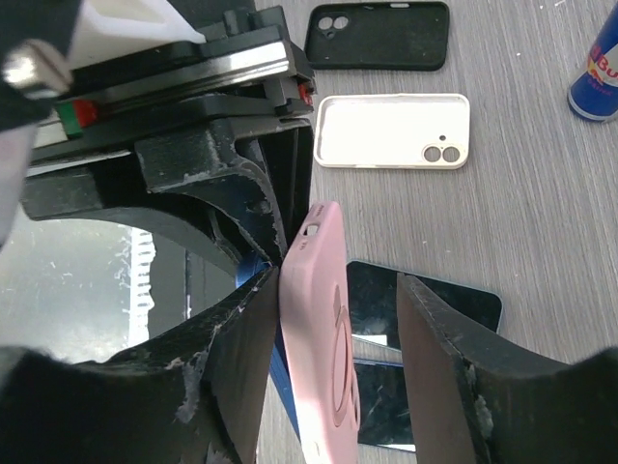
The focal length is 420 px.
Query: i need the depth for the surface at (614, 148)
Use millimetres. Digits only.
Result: 351
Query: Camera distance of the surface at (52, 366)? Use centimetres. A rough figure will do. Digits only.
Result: 4
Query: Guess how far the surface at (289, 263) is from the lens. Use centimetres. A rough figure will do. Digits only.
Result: 15
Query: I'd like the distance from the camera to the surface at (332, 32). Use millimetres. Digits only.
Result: 455
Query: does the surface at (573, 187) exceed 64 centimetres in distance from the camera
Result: No
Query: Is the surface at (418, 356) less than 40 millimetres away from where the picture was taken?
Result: No
